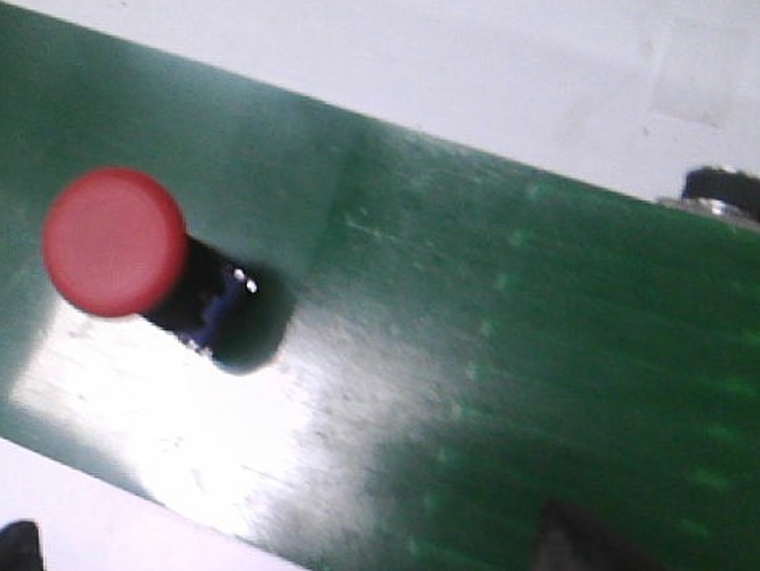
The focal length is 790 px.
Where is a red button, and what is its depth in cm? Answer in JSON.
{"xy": [114, 225], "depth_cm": 18.3}
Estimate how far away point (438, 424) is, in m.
0.255
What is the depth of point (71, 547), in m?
0.347
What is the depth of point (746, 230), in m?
0.244
